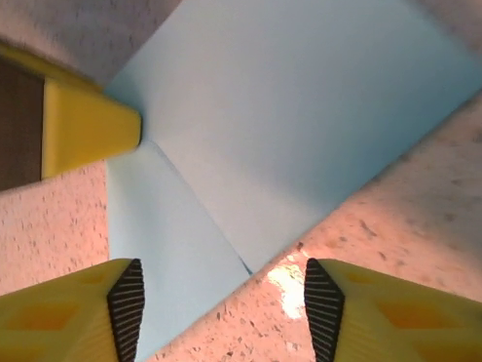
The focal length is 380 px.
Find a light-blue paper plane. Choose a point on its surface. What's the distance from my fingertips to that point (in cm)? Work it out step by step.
Where the fingertips would meet: at (224, 277), depth ≈ 9.3 cm
Light-blue paper plane: at (293, 75), depth ≈ 13.3 cm
Ahead = object depth - fingertip depth = 13.3 - 9.3 = 4.0 cm
Right of the fingertips ≈ 2.5 cm
Down from the fingertips ≈ -5.6 cm
Straight-line distance = √(ahead² + right² + down²) = √(4.0² + 2.5² + (-5.6)²) = 7.3 cm
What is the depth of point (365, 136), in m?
0.124
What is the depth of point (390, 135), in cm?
12.0
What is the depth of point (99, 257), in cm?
21.8
